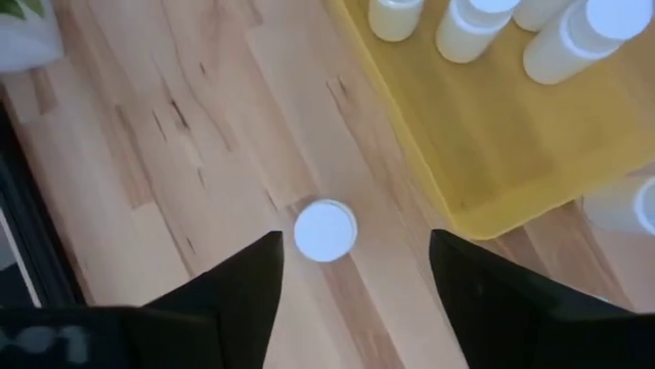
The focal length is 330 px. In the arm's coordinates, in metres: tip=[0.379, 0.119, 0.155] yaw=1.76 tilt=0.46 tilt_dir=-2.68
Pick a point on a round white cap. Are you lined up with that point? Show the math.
Round white cap: at (325, 221)
Spot straight below the gripper: (370, 230)
Gap right in the image: about -0.025 m
Gap up in the image: about 0.008 m
Image right, in the arm's axes = (cos(yaw), sin(yaw)) = (cos(1.76), sin(1.76)) = (-0.188, 0.982)
Image up, in the arm's axes = (-sin(yaw), cos(yaw)) = (-0.982, -0.188)
Move = gap right * image right + gap up * image up = -0.025 * (-0.188, 0.982) + 0.008 * (-0.982, -0.188) = (-0.003, -0.026) m
Goal = tip + move = (0.379, 0.119) + (-0.003, -0.026) = (0.376, 0.093) m
Length of the move = sqrt((-0.003)^2 + (-0.026)^2) = 0.026 m
Lined up (within 0.02 m)? 0.026 >= 0.02, so no
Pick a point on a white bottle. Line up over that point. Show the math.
White bottle: at (599, 24)
Spot straight below the gripper: (370, 230)
Gap right in the image: about 0.134 m
Gap up in the image: about 0.119 m
Image right, in the arm's axes = (cos(yaw), sin(yaw)) = (cos(1.76), sin(1.76)) = (-0.188, 0.982)
Image up, in the arm's axes = (-sin(yaw), cos(yaw)) = (-0.982, -0.188)
Move = gap right * image right + gap up * image up = 0.134 * (-0.188, 0.982) + 0.119 * (-0.982, -0.188) = (-0.142, 0.109) m
Goal = tip + move = (0.379, 0.119) + (-0.142, 0.109) = (0.237, 0.228) m
Length of the move = sqrt((-0.142)^2 + 0.109^2) = 0.179 m
Lined up already (within 0.02 m)? 0.179 >= 0.02, so no
